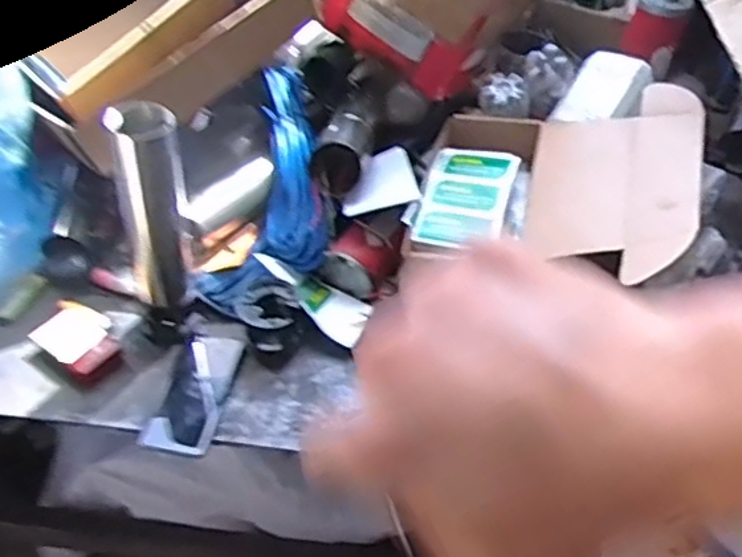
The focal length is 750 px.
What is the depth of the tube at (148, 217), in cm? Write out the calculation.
Endpoints: (134, 100), (177, 307)
Physical size ≈ 23.4 cm
Size in pixels = √((177 − 134)² + (307 − 100)²) = 211 px
Depth = focal length × physical size / size in pixels = 750 × 23.4 / 211 = 83.2 cm
